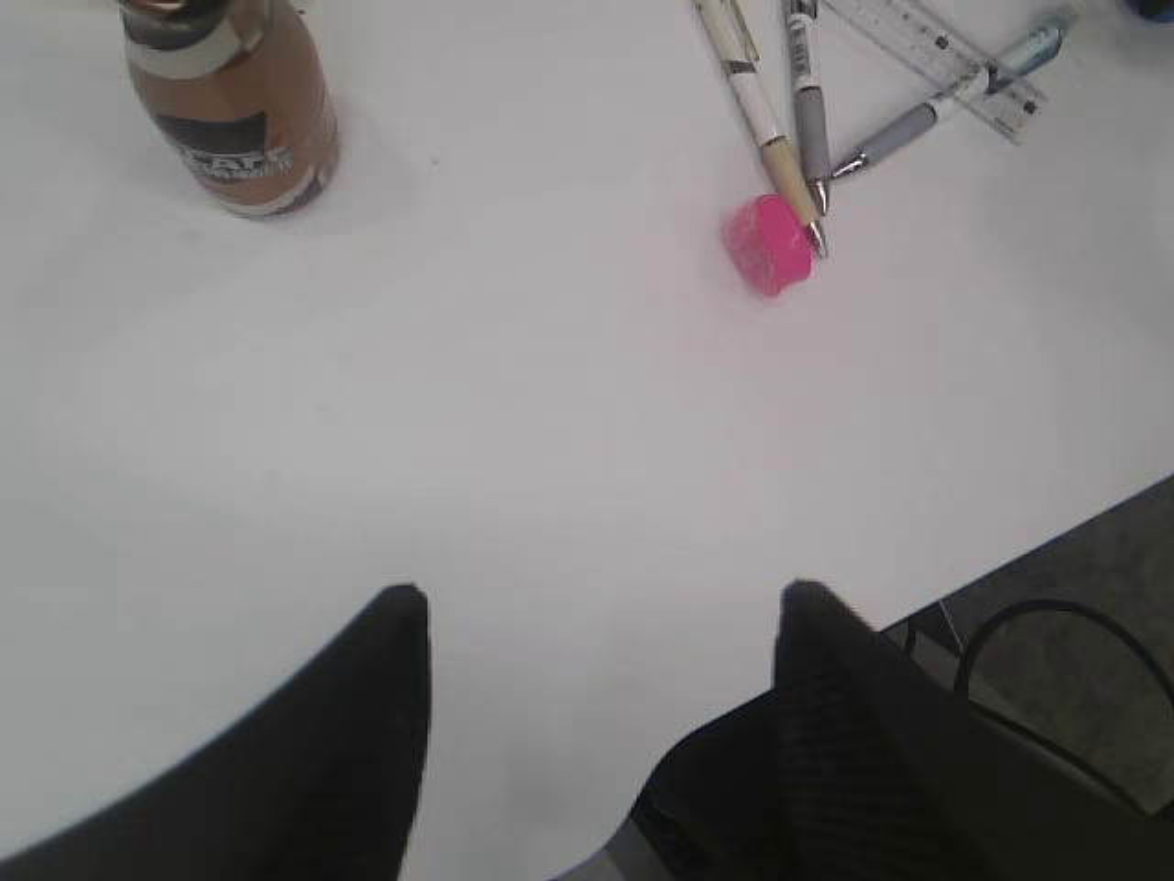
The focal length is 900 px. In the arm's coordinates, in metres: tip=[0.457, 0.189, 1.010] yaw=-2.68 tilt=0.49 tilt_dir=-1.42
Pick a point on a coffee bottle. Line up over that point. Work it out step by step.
Coffee bottle: at (226, 72)
Spot straight below the gripper: (499, 544)
Offset right in the image ≈ -0.087 m
Offset up in the image ≈ 0.138 m
Image right, in the arm's axes = (cos(yaw), sin(yaw)) = (cos(-2.68), sin(-2.68)) = (-0.895, -0.445)
Image up, in the arm's axes = (-sin(yaw), cos(yaw)) = (0.445, -0.895)
Move = offset right × image right + offset up × image up = -0.087 × (-0.895, -0.445) + 0.138 × (0.445, -0.895) = (0.139, -0.085) m
New position = tip + move = (0.457, 0.189) + (0.139, -0.085) = (0.596, 0.104) m
Length of the move = √(0.139² + (-0.085)²) = 0.163 m
Lined up to begin with (within 0.02 m)? 0.163 ≥ 0.02, so no
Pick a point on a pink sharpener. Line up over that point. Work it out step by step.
Pink sharpener: at (764, 237)
Spot straight below the gripper: (499, 544)
Offset right in the image ≈ 0.100 m
Offset up in the image ≈ 0.122 m
Image right, in the arm's axes = (cos(yaw), sin(yaw)) = (cos(-2.68), sin(-2.68)) = (-0.895, -0.445)
Image up, in the arm's axes = (-sin(yaw), cos(yaw)) = (0.445, -0.895)
Move = offset right × image right + offset up × image up = 0.100 × (-0.895, -0.445) + 0.122 × (0.445, -0.895) = (-0.035, -0.154) m
New position = tip + move = (0.457, 0.189) + (-0.035, -0.154) = (0.422, 0.035) m
Length of the move = √((-0.035)² + (-0.154)²) = 0.158 m
Lined up to begin with (within 0.02 m)? 0.158 ≥ 0.02, so no
